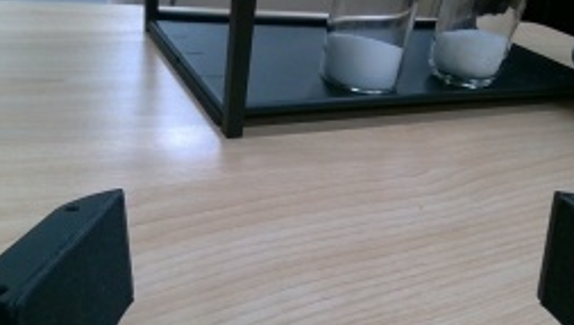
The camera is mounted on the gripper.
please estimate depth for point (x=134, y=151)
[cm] ~25.6 centimeters
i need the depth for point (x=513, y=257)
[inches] ~8.8 inches
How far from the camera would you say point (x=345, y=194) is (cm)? ~25.0 centimeters
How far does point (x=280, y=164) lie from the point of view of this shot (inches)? ~10.5 inches
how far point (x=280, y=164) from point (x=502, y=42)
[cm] ~21.9 centimeters
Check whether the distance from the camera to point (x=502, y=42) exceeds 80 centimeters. nope
